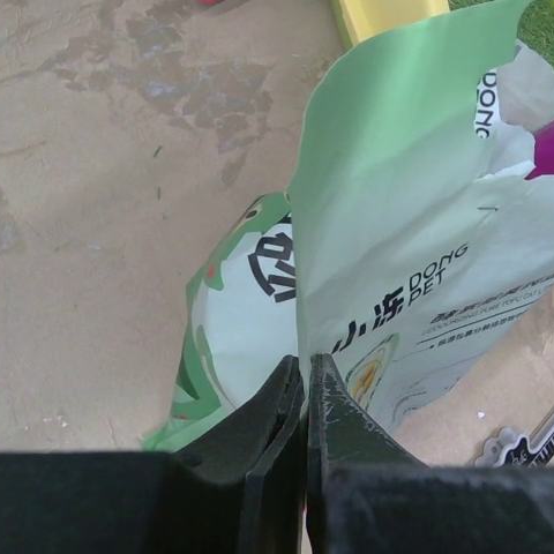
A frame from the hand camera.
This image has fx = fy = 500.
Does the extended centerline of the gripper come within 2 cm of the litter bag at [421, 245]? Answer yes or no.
no
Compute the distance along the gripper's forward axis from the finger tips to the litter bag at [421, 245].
around 36 mm
